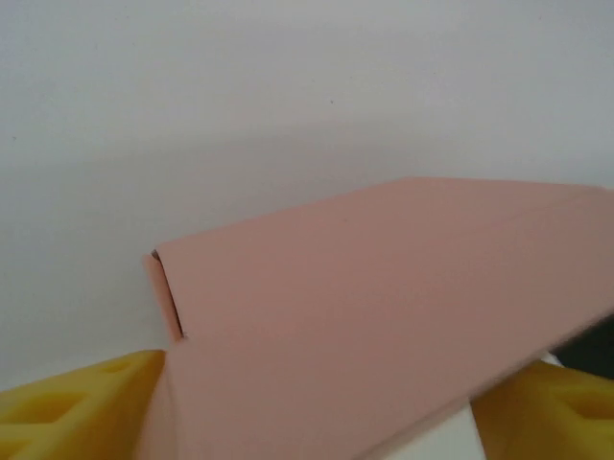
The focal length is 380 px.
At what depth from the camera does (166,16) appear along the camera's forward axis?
0.23 m

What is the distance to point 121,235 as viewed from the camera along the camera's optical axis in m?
0.18

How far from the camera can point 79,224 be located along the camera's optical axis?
0.588ft

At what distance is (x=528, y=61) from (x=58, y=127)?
38.7 centimetres

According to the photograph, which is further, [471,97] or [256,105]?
[471,97]

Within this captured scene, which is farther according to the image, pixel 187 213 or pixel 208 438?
pixel 187 213

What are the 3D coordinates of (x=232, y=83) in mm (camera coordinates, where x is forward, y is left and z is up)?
(232, 44, 91)

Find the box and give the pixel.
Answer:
(384,307)

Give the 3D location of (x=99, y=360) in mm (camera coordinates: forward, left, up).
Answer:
(166, 91, -58)

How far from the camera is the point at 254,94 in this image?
0.23 meters

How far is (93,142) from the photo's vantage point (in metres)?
0.19

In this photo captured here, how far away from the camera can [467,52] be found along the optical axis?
323 millimetres

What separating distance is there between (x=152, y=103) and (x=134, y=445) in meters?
0.18

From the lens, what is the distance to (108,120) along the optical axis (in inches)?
7.83

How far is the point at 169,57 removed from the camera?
222 millimetres

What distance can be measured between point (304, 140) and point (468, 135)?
0.461 ft

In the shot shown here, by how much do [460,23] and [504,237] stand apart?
1.004 feet

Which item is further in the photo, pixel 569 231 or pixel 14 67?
pixel 14 67
